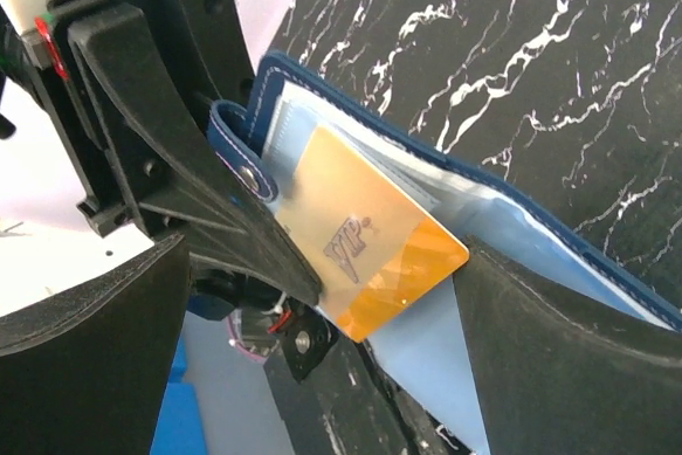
* **the orange-yellow credit card at column 380, row 245 side-to-side offset:** 2.4 centimetres right
* **estimated depth of the orange-yellow credit card at column 380, row 245:** 15.4 centimetres
